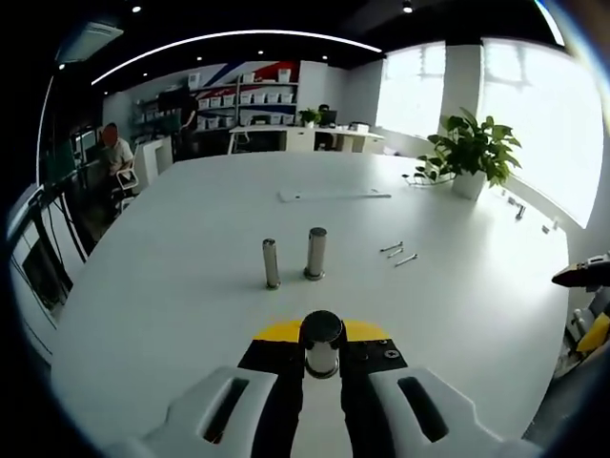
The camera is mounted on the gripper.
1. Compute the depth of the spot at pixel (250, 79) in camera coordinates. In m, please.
3.797
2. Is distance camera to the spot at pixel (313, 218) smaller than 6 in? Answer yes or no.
No
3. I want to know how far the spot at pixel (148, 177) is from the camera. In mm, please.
2224
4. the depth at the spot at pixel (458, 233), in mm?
384
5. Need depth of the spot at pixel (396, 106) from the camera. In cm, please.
316.2
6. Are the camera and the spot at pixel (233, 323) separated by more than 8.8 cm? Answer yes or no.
Yes
